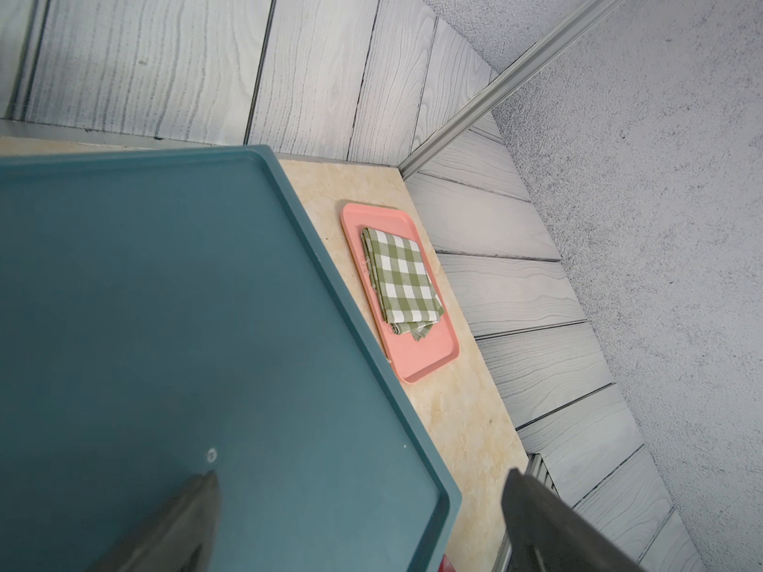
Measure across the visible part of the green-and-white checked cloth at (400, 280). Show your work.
Real size ≈ 19.4 cm
Edge pixels: (380, 230), (423, 336)
Size in pixels = sqrt((423 - 380)^2 + (336 - 230)^2) = 114 px
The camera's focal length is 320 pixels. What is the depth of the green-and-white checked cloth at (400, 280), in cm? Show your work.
Depth = focal length * real size / size in pixels = 320 * 19.4 / 114 = 54.5 cm
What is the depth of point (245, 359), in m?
0.122
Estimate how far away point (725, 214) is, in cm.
50.4
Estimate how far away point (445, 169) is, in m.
0.739
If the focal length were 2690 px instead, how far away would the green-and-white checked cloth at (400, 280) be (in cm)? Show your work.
Depth = focal length * real size / size in pixels = 2690 * 19.4 / 114 = 457.8 cm
